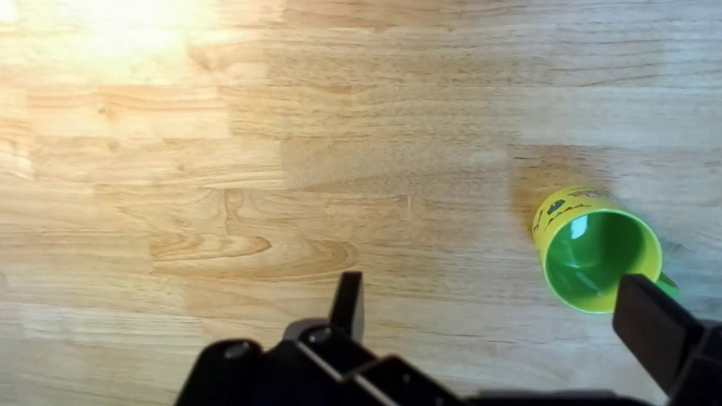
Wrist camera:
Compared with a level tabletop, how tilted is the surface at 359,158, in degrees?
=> 0
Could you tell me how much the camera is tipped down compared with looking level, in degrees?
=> 70
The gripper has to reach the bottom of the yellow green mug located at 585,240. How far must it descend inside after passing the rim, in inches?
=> 3.8
